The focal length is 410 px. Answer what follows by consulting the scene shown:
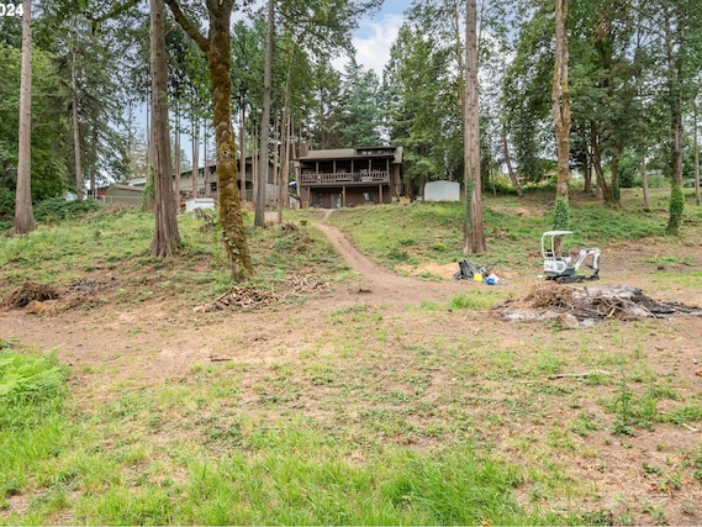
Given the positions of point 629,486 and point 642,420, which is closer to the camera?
point 629,486

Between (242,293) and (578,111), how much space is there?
2183 centimetres

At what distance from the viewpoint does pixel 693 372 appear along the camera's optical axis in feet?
14.8

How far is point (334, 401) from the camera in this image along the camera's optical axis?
4.26 metres

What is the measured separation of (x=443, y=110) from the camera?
23.7 m

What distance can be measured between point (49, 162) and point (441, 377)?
3342 centimetres

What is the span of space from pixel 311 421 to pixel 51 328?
7640 mm

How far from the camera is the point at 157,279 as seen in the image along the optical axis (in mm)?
12289

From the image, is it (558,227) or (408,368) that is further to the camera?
(558,227)

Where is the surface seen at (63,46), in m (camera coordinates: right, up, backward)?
(-19.85, 15.01, -28.97)

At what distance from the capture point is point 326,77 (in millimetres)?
24287

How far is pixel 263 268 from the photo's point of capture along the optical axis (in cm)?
1391

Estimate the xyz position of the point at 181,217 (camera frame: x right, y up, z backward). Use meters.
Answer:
(-10.13, 2.74, -24.95)

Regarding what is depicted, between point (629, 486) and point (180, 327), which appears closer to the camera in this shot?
point (629, 486)

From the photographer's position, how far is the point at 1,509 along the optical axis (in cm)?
271

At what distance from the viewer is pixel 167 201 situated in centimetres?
1397

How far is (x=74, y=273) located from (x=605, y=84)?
2871 cm

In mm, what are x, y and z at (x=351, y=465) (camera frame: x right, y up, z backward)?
(2, -1447, -2937)

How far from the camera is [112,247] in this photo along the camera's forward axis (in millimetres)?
16516

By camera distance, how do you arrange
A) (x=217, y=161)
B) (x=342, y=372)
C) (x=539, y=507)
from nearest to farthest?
(x=539, y=507) < (x=342, y=372) < (x=217, y=161)

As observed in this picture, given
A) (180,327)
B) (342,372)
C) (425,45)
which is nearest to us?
(342,372)

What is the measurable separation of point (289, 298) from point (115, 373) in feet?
16.9

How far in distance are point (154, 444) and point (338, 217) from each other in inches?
971
